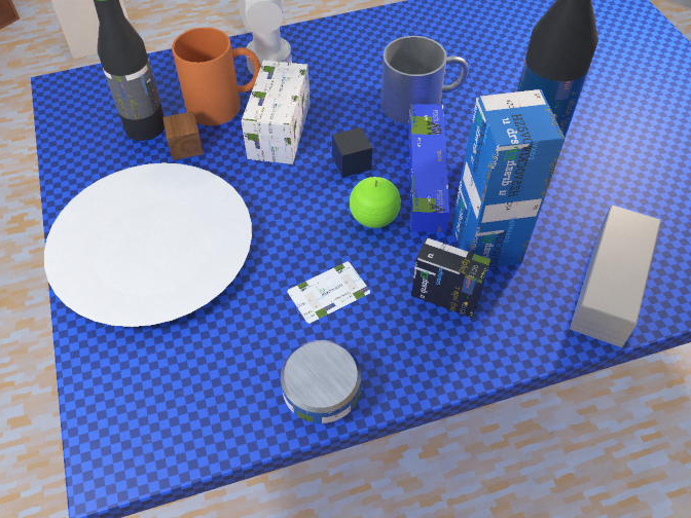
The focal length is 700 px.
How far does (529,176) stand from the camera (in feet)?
2.392

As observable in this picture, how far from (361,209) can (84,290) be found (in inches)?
13.57

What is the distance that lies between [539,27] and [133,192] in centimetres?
54.5

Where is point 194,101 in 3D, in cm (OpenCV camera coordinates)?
(-21.1, -22.1, 97.4)

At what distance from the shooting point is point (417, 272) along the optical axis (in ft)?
2.599

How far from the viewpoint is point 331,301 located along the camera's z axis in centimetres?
82.8

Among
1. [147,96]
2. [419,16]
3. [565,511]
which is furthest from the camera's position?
[565,511]

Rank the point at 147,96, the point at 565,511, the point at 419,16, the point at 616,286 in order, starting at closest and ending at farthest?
1. the point at 616,286
2. the point at 147,96
3. the point at 419,16
4. the point at 565,511

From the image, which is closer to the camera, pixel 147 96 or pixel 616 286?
pixel 616 286

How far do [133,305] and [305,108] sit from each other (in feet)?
1.256

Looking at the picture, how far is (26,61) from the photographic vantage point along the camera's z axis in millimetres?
2135

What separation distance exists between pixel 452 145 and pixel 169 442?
1.796 feet

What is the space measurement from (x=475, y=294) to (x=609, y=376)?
864mm

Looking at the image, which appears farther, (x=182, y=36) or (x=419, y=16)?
(x=419, y=16)

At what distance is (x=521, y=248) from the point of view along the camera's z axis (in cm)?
83.3

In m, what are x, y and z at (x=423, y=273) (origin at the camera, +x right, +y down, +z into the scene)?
(0.087, 0.017, 0.789)

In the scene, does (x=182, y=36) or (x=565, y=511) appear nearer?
(x=182, y=36)

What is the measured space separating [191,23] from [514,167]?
5.900 feet

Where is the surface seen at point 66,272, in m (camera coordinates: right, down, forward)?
(-0.336, 0.017, 0.835)

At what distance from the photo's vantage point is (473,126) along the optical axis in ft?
2.470

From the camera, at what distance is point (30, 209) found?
1782 millimetres

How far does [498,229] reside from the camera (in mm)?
796

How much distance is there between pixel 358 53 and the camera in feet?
3.616
